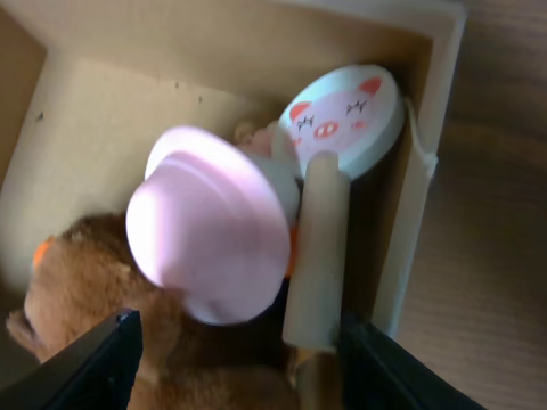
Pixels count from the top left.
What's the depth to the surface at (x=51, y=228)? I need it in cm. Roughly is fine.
~19 cm
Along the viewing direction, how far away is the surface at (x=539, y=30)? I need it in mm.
~216 mm
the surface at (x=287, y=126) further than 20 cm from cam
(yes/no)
no
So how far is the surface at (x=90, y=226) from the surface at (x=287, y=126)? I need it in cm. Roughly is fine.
~9 cm
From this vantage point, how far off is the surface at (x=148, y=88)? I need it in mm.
~198 mm
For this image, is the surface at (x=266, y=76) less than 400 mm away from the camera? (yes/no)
yes
